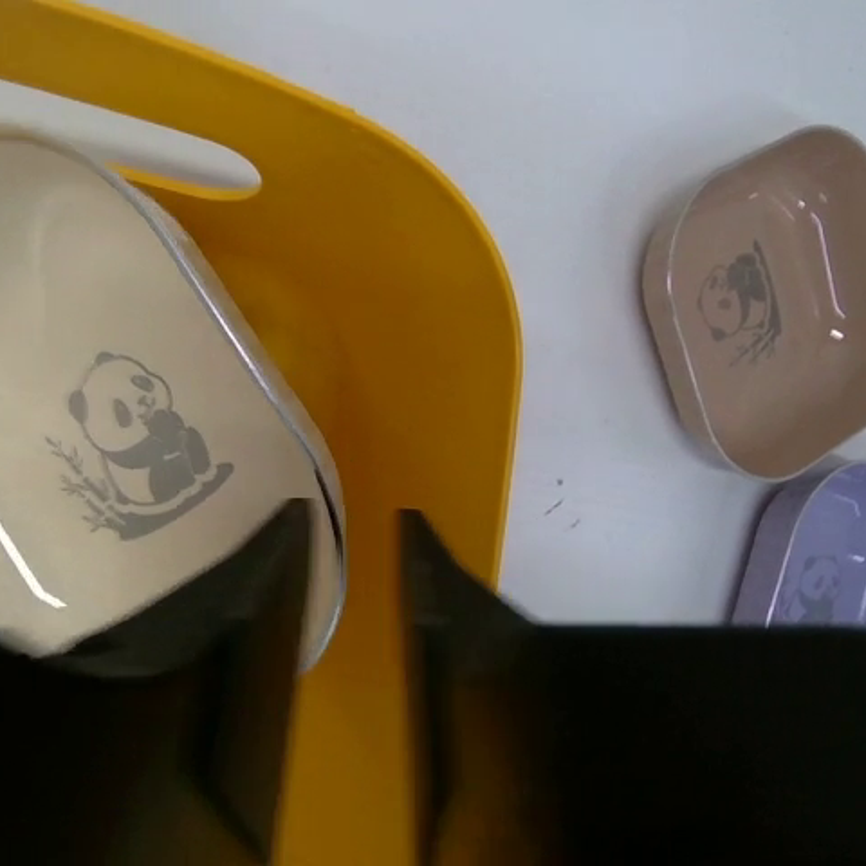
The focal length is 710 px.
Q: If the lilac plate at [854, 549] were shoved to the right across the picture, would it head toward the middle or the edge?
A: The edge
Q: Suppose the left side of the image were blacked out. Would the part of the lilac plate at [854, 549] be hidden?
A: No
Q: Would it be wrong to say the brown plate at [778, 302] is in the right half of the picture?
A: No
